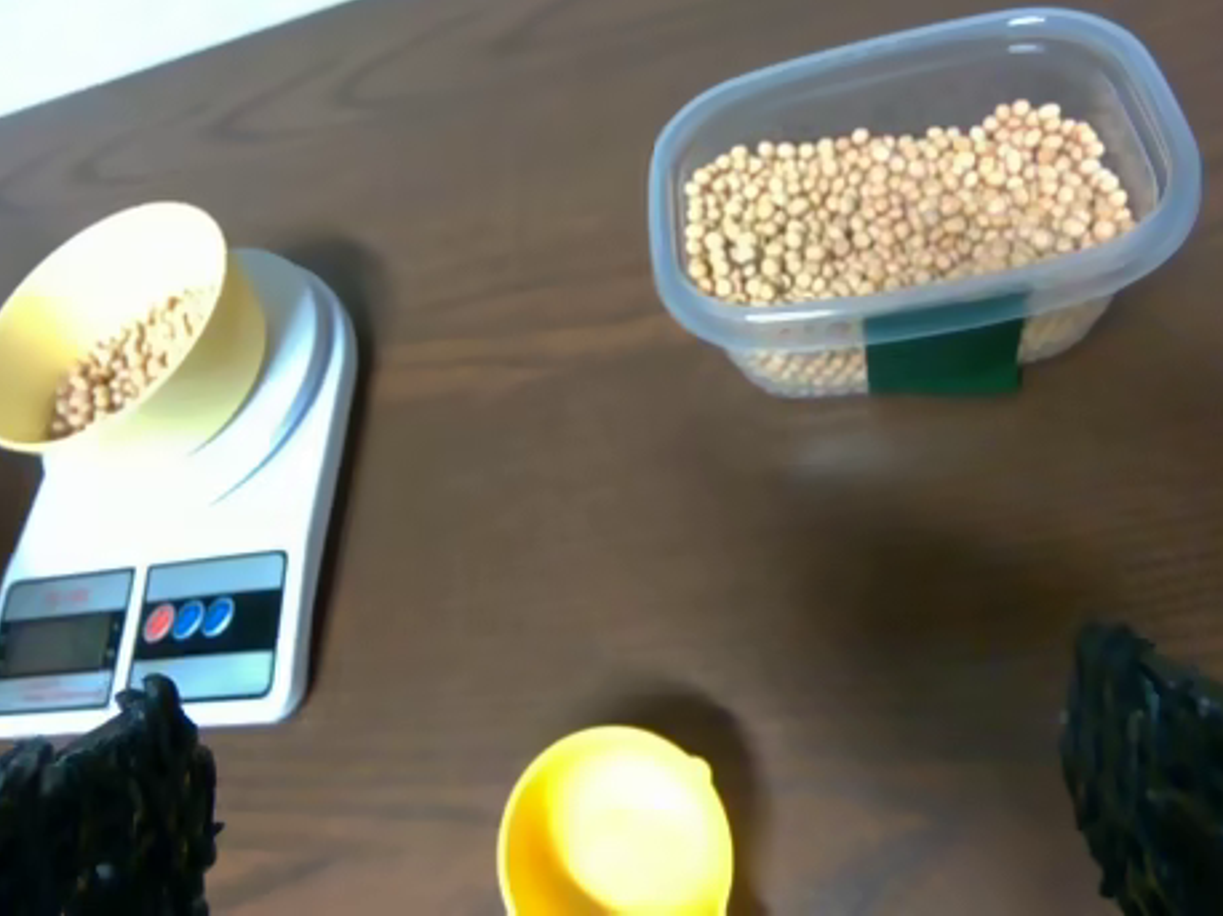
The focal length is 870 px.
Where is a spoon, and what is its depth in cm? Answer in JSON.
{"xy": [612, 823], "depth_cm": 25.0}
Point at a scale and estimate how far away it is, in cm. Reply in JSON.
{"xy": [201, 530], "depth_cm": 34.9}
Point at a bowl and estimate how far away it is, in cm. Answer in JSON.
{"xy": [100, 329], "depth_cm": 38.6}
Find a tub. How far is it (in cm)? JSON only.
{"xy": [925, 209], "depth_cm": 29.5}
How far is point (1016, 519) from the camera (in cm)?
27.7
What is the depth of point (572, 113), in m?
0.45
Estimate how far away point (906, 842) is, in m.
0.24
